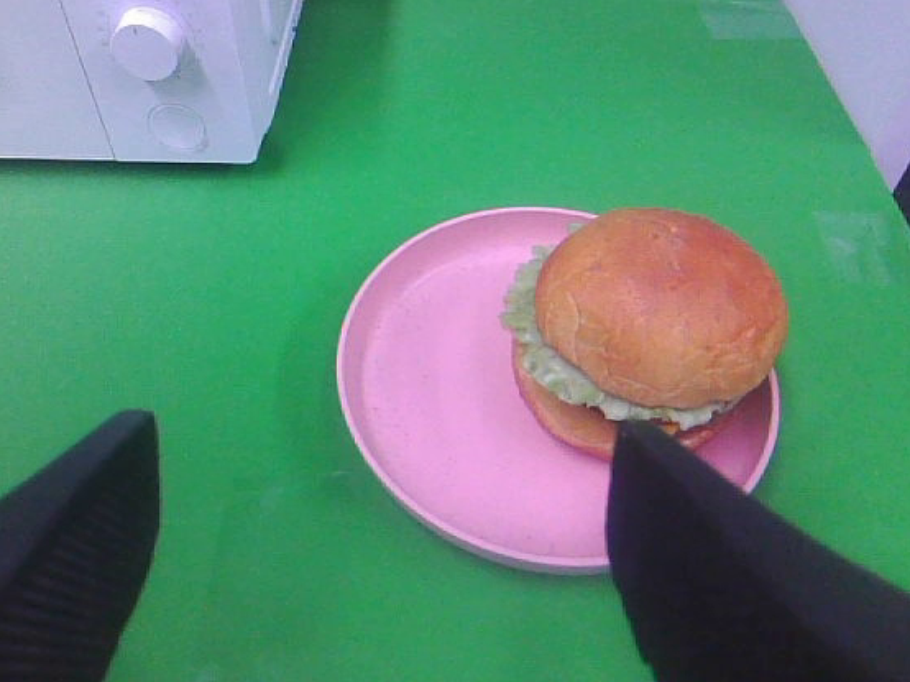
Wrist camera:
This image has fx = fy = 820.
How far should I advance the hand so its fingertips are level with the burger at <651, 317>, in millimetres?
Approximately 199mm
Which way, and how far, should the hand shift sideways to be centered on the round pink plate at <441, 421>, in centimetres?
Right: 3.0cm
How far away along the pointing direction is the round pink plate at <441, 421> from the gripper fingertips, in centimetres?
Approximately 25.0cm
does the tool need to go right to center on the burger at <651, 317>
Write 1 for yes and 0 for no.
1
